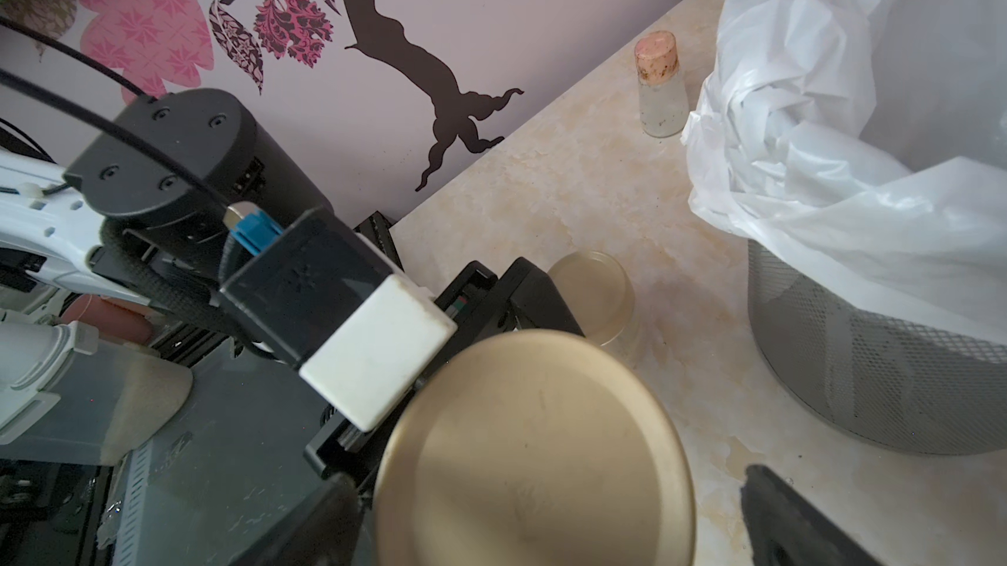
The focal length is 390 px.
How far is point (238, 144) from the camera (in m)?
0.144
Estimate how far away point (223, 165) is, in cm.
13.9
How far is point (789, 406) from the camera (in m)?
0.348
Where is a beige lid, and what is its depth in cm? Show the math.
Pixel: (534, 498)
Edges: (377, 482), (690, 482)
Apparent size = 690 - 377 = 313 px
Physical size ≈ 7.8 cm
Depth = focal length * physical size / apparent size = 390 * 7.8 / 313 = 9.7 cm
